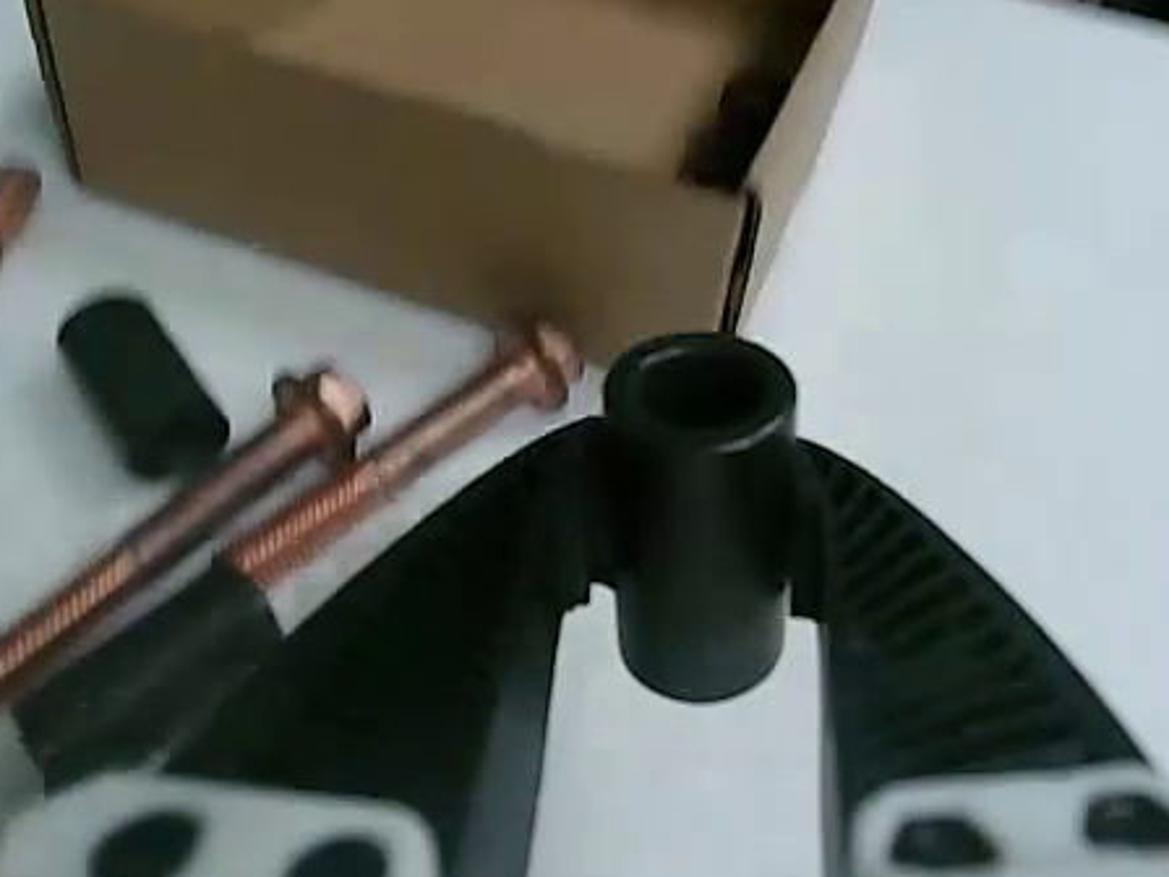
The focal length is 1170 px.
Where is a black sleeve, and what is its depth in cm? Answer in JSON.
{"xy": [705, 450], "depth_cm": 11.3}
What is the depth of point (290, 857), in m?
0.07
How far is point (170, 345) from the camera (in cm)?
21.8
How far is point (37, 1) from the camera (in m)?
0.23
